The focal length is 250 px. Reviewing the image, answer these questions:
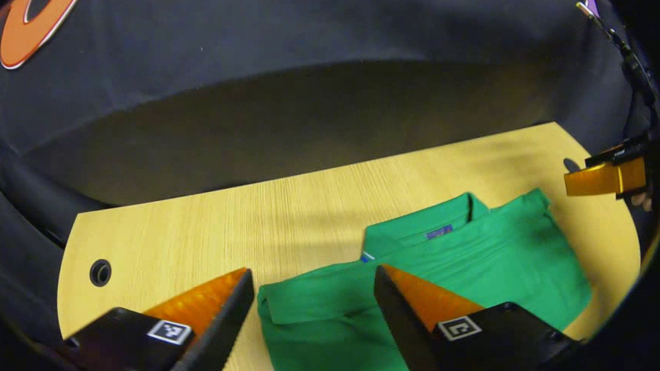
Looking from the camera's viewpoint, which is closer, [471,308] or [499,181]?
[471,308]

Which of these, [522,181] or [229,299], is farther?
[522,181]

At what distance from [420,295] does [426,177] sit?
236 millimetres

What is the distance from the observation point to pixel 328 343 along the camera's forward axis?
0.195 meters

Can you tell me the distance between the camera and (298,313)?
0.216 meters

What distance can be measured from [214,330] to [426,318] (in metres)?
0.090

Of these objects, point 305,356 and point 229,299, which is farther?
point 305,356

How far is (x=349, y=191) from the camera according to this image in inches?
12.21

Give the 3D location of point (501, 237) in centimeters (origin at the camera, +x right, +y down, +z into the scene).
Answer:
(22.5, 8.0, 25.4)

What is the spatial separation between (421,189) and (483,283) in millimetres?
162

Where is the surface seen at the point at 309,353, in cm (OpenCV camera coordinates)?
(-1.8, 19.1, 18.9)

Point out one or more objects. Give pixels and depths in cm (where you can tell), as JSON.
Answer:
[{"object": "pale wooden table", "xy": [198, 228]}, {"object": "green shirt", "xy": [492, 265], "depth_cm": 23.4}]

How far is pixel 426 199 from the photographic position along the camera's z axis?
298mm

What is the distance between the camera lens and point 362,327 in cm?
20.8

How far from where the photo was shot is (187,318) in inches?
3.09

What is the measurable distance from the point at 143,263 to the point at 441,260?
388 millimetres

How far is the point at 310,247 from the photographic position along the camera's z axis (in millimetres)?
268

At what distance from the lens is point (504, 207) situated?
0.270 m
